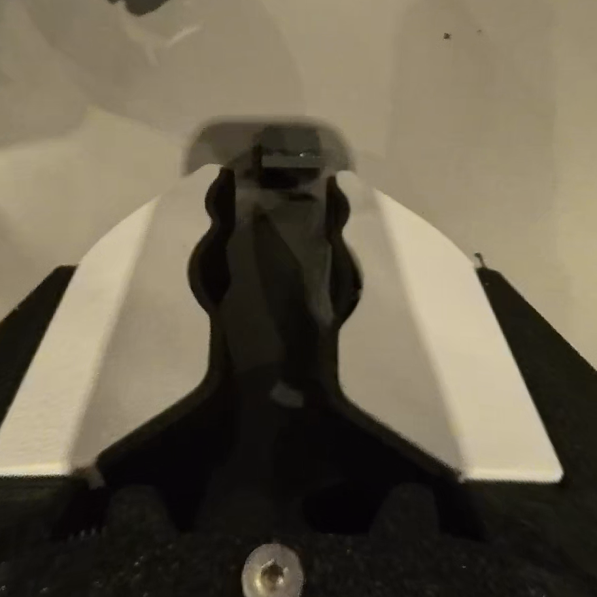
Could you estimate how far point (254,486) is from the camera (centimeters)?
Roughly 14.0cm from the viewpoint.
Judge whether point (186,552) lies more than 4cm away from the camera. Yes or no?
yes
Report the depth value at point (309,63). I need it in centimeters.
Close to 15.6cm.
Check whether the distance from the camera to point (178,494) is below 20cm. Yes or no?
yes
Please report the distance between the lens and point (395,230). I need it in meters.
Maybe 0.103m.
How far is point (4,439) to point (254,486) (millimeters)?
roughly 81mm
